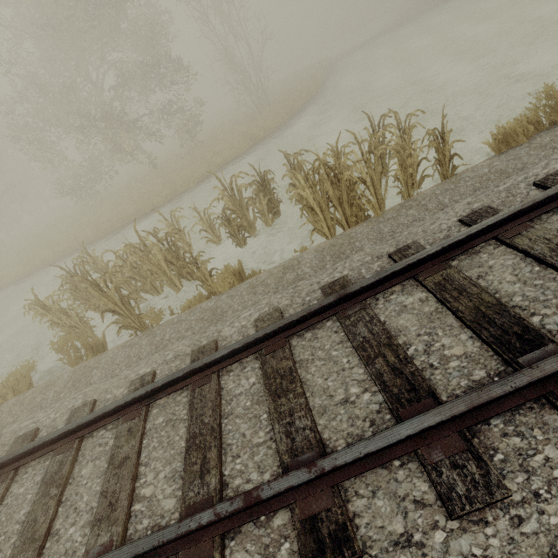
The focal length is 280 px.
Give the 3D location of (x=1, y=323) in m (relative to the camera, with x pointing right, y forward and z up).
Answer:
(-11.94, 11.99, -1.89)

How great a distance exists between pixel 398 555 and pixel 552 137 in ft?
19.4

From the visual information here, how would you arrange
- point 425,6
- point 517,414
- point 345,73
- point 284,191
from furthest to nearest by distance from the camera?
point 425,6 > point 345,73 > point 284,191 > point 517,414

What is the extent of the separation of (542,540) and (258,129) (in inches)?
759

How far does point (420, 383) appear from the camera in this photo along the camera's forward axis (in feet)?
7.66

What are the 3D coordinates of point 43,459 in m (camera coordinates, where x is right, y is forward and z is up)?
(-3.06, 3.62, -2.34)

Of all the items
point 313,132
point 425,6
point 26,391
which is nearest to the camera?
point 26,391

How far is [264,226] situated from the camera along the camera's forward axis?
27.1 ft

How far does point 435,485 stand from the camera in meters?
1.84

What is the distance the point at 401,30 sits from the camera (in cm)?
2847

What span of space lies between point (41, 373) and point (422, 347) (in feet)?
28.6

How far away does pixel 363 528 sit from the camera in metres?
1.88

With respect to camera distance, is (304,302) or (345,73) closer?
(304,302)

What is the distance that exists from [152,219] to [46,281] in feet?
19.8

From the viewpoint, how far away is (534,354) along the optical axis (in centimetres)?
214

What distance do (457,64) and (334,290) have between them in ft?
47.3

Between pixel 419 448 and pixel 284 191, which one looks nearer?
pixel 419 448

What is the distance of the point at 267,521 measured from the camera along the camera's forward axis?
2119 millimetres

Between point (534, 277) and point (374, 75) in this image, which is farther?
point (374, 75)

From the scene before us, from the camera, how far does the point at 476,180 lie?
171 inches

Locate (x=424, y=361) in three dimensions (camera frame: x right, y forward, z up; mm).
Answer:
(1308, 2514, -742)

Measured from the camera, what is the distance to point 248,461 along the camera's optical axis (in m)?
2.51
